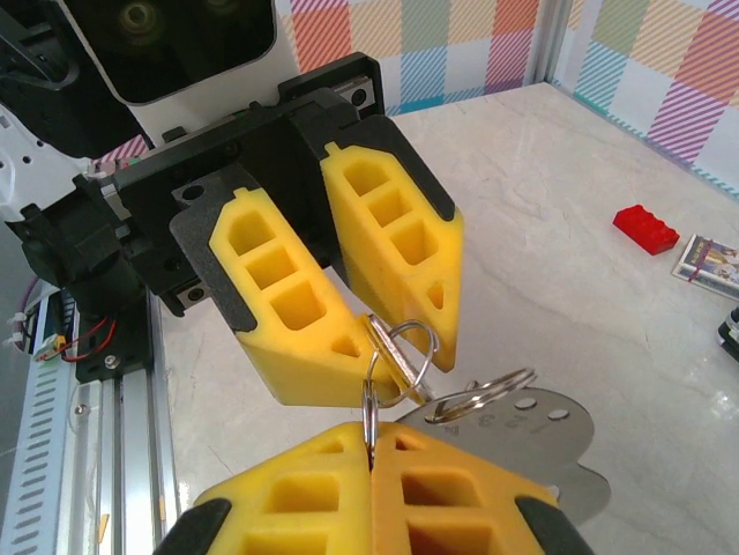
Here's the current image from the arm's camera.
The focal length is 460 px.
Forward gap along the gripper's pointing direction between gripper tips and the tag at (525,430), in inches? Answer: Roughly 0.3 in.
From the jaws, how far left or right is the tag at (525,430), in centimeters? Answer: Maybe 3.4 cm to the right.
